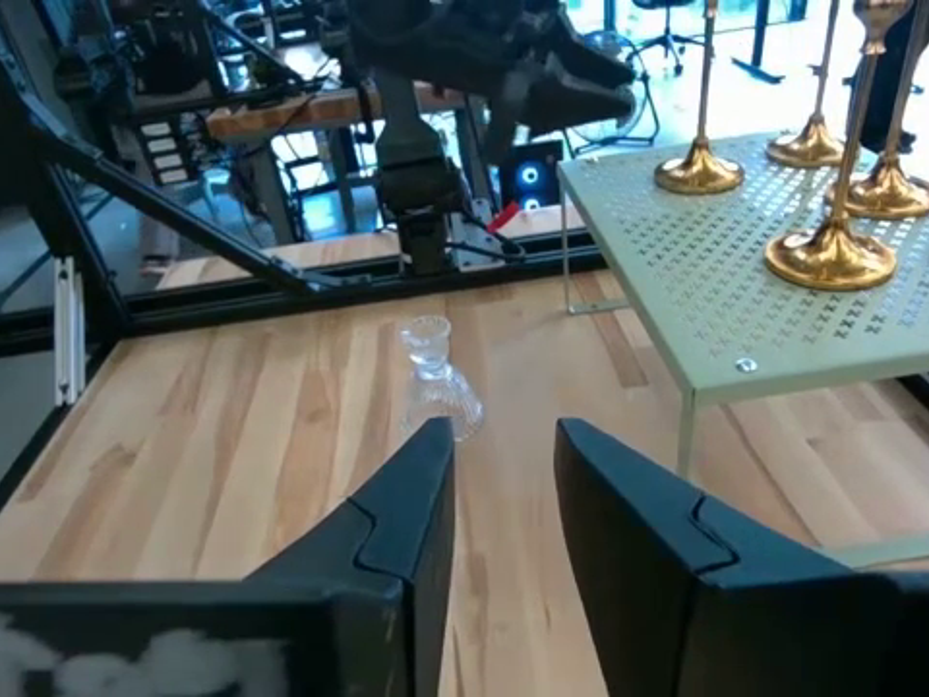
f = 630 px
Hauling the short gold candlestick at (x=889, y=194) over to the tall gold candlestick at (x=699, y=173), which side of the short gold candlestick at (x=889, y=194) is the trailing side, left or right? right
In a horizontally flipped copy of this photo, which side would the short gold candlestick at (x=889, y=194) be on compared with the tall gold candlestick at (x=699, y=173), left or right? left
